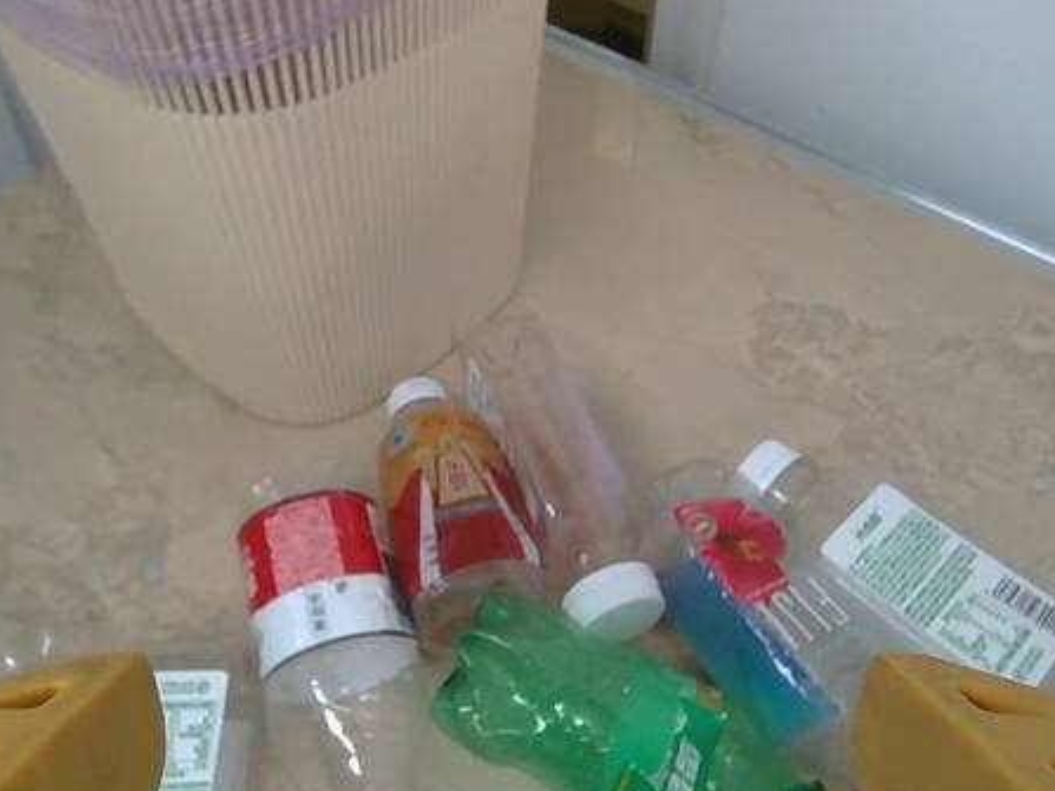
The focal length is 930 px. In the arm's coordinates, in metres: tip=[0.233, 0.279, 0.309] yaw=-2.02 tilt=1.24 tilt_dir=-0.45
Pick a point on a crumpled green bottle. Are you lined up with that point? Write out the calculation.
Crumpled green bottle: at (626, 735)
Going straight down, the gripper lands: below the picture
Offset right in the picture ≈ 0.041 m
Offset up in the picture ≈ 0.095 m
Picture right, in the arm's axes = (cos(yaw), sin(yaw)) = (cos(-2.02), sin(-2.02)) = (-0.434, -0.901)
Picture up, in the arm's axes = (-sin(yaw), cos(yaw)) = (0.901, -0.434)
Move = offset right × picture right + offset up × picture up = 0.041 × (-0.434, -0.901) + 0.095 × (0.901, -0.434) = (0.068, -0.078) m
Goal = tip + move = (0.233, 0.279) + (0.068, -0.078) = (0.301, 0.201) m
Length of the move = √(0.068² + (-0.078)²) = 0.103 m
Lined up (within 0.02 m)? 0.103 ≥ 0.02, so no
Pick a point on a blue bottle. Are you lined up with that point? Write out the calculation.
Blue bottle: at (744, 641)
Going straight down, the gripper lands: below the picture
Offset right in the picture ≈ 0.091 m
Offset up in the picture ≈ 0.136 m
Picture right, in the arm's axes = (cos(yaw), sin(yaw)) = (cos(-2.02), sin(-2.02)) = (-0.434, -0.901)
Picture up, in the arm's axes = (-sin(yaw), cos(yaw)) = (0.901, -0.434)
Move = offset right × picture right + offset up × picture up = 0.091 × (-0.434, -0.901) + 0.136 × (0.901, -0.434) = (0.083, -0.141) m
Goal = tip + move = (0.233, 0.279) + (0.083, -0.141) = (0.316, 0.138) m
Length of the move = √(0.083² + (-0.141)²) = 0.164 m
Lined up (within 0.02 m)? 0.164 ≥ 0.02, so no
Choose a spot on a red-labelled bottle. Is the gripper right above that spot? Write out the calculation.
Red-labelled bottle: at (322, 593)
Going straight down, the gripper lands: below the picture
Offset right in the picture ≈ -0.073 m
Offset up in the picture ≈ 0.145 m
Picture right, in the arm's axes = (cos(yaw), sin(yaw)) = (cos(-2.02), sin(-2.02)) = (-0.434, -0.901)
Picture up, in the arm's axes = (-sin(yaw), cos(yaw)) = (0.901, -0.434)
Move = offset right × picture right + offset up × picture up = -0.073 × (-0.434, -0.901) + 0.145 × (0.901, -0.434) = (0.162, 0.003) m
Goal = tip + move = (0.233, 0.279) + (0.162, 0.003) = (0.395, 0.282) m
Length of the move = √(0.162² + 0.003²) = 0.162 m
Lined up (within 0.02 m)? 0.162 ≥ 0.02, so no
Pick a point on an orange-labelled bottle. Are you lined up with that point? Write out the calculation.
Orange-labelled bottle: at (449, 499)
Going straight down, the gripper lands: below the picture
Offset right in the picture ≈ -0.026 m
Offset up in the picture ≈ 0.190 m
Picture right, in the arm's axes = (cos(yaw), sin(yaw)) = (cos(-2.02), sin(-2.02)) = (-0.434, -0.901)
Picture up, in the arm's axes = (-sin(yaw), cos(yaw)) = (0.901, -0.434)
Move = offset right × picture right + offset up × picture up = -0.026 × (-0.434, -0.901) + 0.190 × (0.901, -0.434) = (0.182, -0.059) m
Goal = tip + move = (0.233, 0.279) + (0.182, -0.059) = (0.415, 0.220) m
Length of the move = √(0.182² + (-0.059)²) = 0.191 m
Lined up (within 0.02 m)? 0.191 ≥ 0.02, so no
